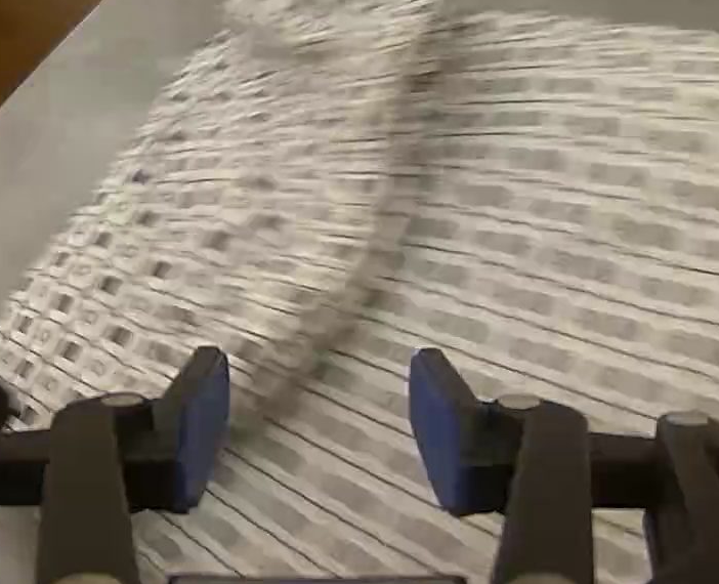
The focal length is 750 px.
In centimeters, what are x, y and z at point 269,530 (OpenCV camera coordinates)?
(-2.6, 7.2, 22.6)

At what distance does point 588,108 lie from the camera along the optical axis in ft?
0.911

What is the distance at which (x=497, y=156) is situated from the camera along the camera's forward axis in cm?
28.2

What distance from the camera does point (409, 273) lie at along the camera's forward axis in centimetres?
26.7

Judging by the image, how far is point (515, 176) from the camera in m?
0.272

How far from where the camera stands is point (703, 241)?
0.738 feet

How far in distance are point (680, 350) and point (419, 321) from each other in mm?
86

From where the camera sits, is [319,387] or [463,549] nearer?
[463,549]

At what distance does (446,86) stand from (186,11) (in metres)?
0.228

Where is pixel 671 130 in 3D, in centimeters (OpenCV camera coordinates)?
(11.1, -5.5, 25.5)

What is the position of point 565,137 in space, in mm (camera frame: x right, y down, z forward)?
(76, -55, 274)

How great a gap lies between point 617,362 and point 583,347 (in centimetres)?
1.2

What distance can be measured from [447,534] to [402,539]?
0.51 inches

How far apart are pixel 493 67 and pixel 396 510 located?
190 millimetres

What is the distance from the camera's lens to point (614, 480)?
0.287 feet

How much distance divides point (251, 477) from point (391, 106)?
5.90 inches

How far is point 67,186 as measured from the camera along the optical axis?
39.1cm

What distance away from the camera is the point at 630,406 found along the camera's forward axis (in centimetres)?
20.5

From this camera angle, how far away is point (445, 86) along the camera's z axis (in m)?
0.318
